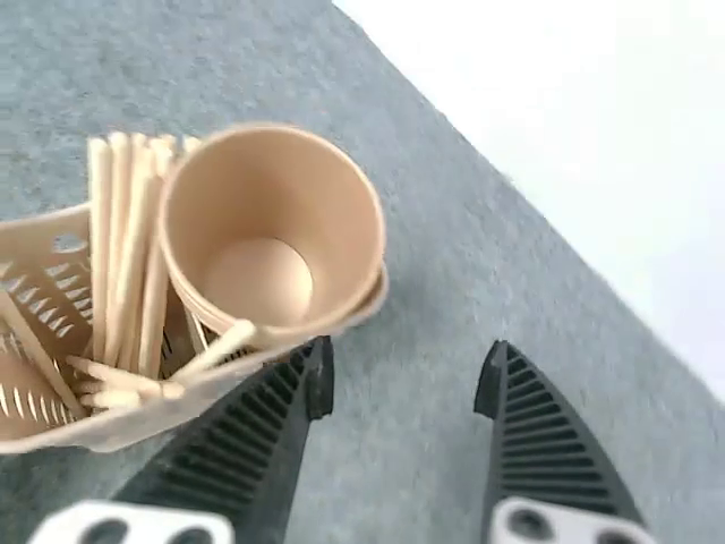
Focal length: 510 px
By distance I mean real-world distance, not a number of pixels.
Going straight from the spot at pixel x=99, y=71 to the spot at pixel x=93, y=493 covers 0.29 meters.
Given the spot at pixel x=390, y=59 and the spot at pixel x=402, y=370, the farther one from the lens is the spot at pixel x=390, y=59.
From where the picture was taken, the spot at pixel x=616, y=119 is about 0.37 meters away.
Between the spot at pixel x=93, y=493 and the spot at pixel x=406, y=253, the more distant from the lens is the spot at pixel x=406, y=253.
